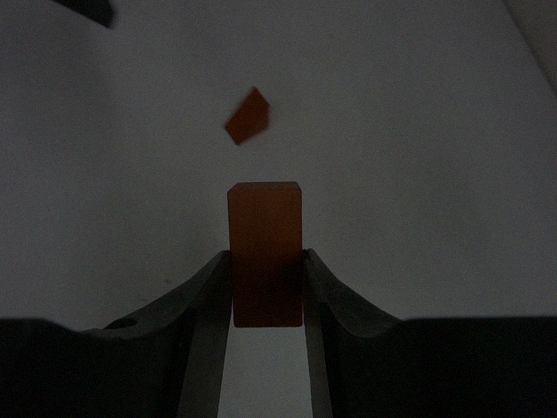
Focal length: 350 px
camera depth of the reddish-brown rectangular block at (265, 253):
0.141 metres
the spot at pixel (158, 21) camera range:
0.411 metres
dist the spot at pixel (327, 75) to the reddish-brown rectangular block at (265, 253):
0.322 metres
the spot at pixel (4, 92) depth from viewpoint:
0.372 metres
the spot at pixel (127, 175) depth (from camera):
0.352 metres
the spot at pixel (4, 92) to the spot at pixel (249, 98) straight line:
0.272 metres
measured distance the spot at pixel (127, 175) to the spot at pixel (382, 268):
0.274 metres
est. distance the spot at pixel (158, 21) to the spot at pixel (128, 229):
0.258 metres
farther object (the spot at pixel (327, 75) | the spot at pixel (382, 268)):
the spot at pixel (327, 75)
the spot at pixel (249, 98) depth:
0.348 metres
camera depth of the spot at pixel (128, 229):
0.335 metres
